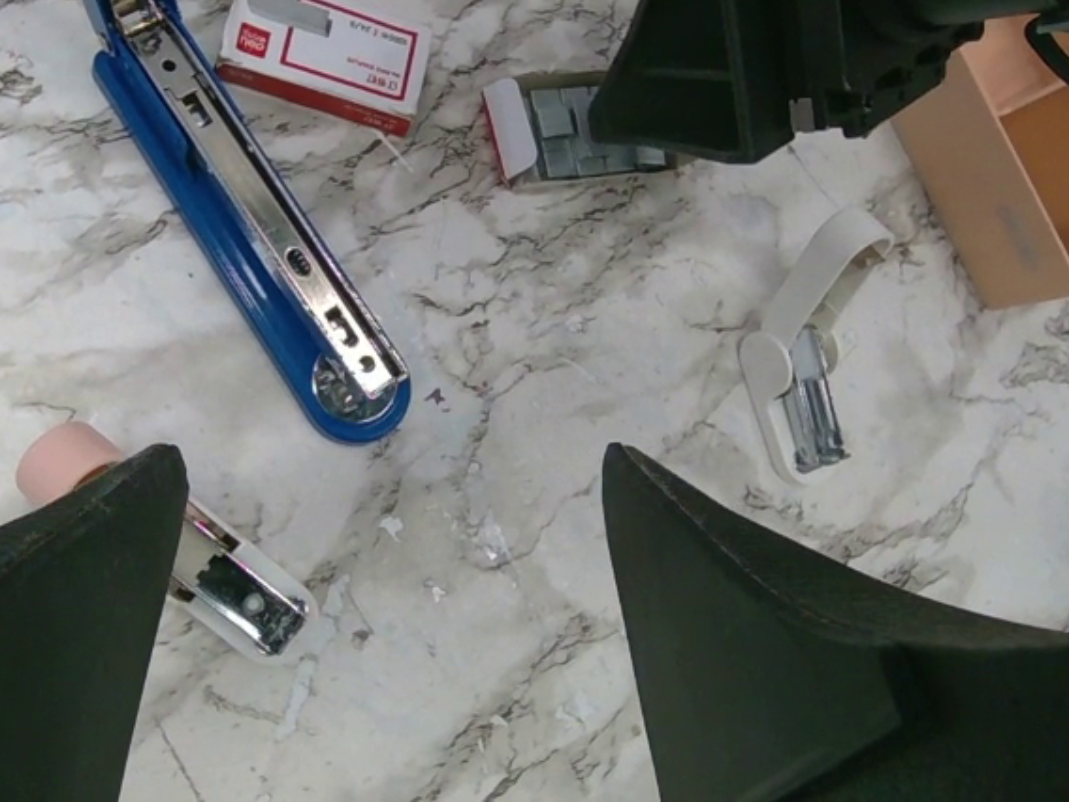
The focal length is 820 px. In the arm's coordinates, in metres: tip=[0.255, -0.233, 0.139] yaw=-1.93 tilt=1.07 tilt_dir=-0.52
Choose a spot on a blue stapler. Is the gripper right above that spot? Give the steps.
Blue stapler: at (298, 302)
Spot straight below the gripper: (293, 481)
Offset right in the image ≈ -0.005 m
Offset up in the image ≈ 0.053 m
Image right, in the arm's axes = (cos(yaw), sin(yaw)) = (cos(-1.93), sin(-1.93)) = (-0.352, -0.936)
Image up, in the arm's axes = (-sin(yaw), cos(yaw)) = (0.936, -0.352)
Move = offset right × image right + offset up × image up = -0.005 × (-0.352, -0.936) + 0.053 × (0.936, -0.352) = (0.051, -0.014) m
Target = tip + move = (0.255, -0.233) + (0.051, -0.014) = (0.306, -0.247) m
Distance to move = √(0.051² + (-0.014)²) = 0.053 m
Lined up (within 0.02 m)? 0.053 ≥ 0.02, so no
